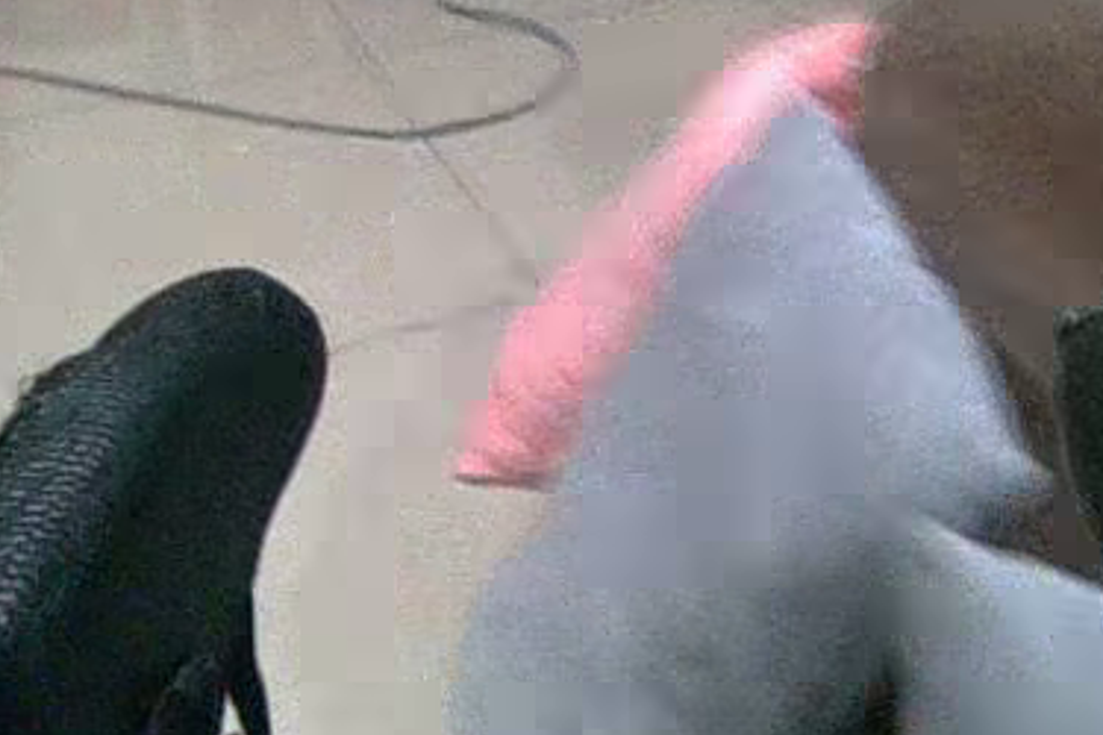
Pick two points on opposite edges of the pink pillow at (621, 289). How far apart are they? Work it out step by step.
Real size ≈ 43.5 cm
Edges: (460, 477), (853, 21)
Size in the image = sqrt((853 - 460)^2 + (477 - 21)^2) = 602 px
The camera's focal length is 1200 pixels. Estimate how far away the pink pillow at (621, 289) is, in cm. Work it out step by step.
Depth = focal length * real size / size in the image = 1200 * 43.5 / 602 = 86.7 cm
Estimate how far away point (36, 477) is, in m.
0.07
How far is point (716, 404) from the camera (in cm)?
46.9
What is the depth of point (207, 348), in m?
0.08
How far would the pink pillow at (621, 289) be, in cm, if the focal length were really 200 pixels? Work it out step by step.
Depth = focal length * real size / size in the image = 200 * 43.5 / 602 = 14.5 cm
